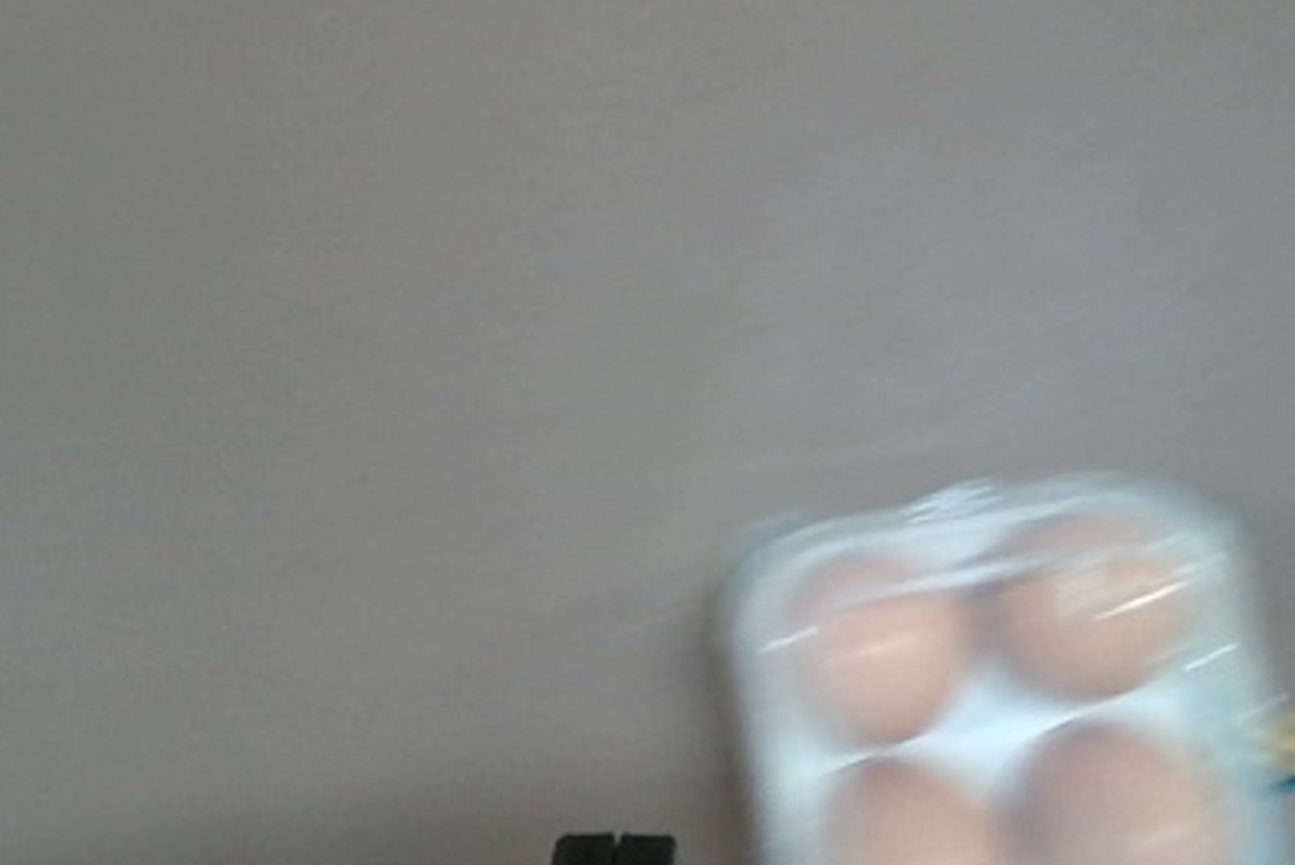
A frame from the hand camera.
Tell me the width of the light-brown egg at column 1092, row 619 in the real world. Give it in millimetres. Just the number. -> 38
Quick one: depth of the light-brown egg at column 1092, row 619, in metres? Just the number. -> 0.254
